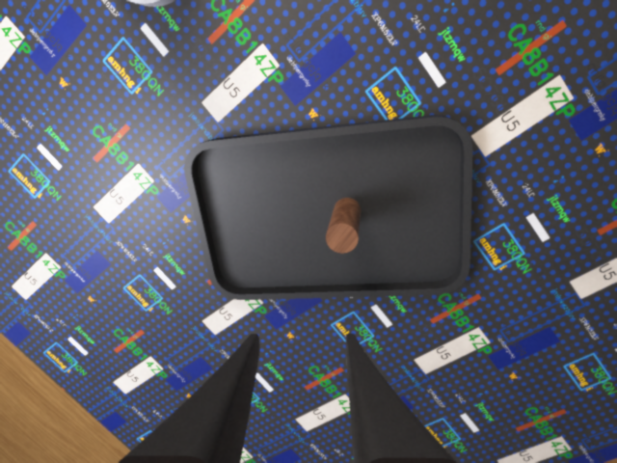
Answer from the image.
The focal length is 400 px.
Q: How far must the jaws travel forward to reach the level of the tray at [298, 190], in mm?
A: 234 mm.
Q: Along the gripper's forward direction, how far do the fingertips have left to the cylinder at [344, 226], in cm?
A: 15.9 cm.
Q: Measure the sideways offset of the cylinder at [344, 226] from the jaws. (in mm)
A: Right by 26 mm.
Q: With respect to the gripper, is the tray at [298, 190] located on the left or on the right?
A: Left.
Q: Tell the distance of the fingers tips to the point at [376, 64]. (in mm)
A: 261 mm.
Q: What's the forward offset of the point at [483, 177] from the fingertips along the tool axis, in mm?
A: 216 mm.
